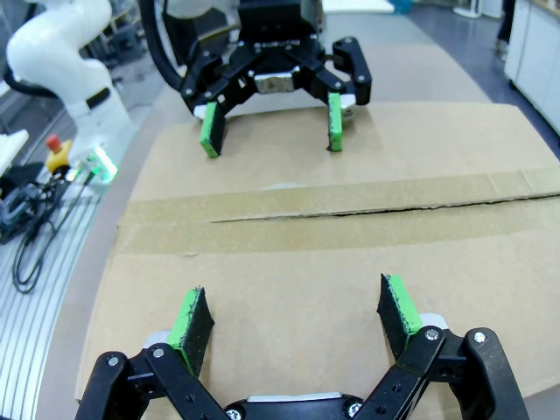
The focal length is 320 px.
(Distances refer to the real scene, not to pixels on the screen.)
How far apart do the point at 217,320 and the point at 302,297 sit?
0.146 ft

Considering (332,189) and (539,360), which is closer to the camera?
(539,360)

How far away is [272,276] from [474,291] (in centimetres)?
10.6

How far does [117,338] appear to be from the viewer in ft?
0.49

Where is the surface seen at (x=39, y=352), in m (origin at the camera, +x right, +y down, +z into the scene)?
(-0.408, 0.229, 0.396)

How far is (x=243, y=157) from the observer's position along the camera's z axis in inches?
9.06

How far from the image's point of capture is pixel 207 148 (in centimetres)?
22.5

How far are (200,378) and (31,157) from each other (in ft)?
10.62

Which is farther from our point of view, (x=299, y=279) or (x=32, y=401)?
(x=32, y=401)

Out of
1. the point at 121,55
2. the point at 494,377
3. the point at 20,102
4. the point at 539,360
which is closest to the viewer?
the point at 494,377

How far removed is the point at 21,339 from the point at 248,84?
580mm

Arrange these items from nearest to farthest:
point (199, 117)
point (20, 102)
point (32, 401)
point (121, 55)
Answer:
point (199, 117), point (32, 401), point (20, 102), point (121, 55)

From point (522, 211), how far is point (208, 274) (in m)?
0.20

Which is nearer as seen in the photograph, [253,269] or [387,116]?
[253,269]

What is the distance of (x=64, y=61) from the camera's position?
1.375ft

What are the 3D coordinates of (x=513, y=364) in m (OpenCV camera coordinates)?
(0.108, 0.069, 0.109)

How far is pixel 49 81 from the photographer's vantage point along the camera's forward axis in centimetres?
42.7

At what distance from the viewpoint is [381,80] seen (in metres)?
0.49

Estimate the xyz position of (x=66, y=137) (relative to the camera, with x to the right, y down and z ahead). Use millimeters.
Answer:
(-1918, -713, 2361)

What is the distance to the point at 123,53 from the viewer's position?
3.31 m

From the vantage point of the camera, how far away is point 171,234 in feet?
0.63

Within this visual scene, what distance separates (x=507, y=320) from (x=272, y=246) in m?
0.13

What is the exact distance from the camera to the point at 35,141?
2.42 metres
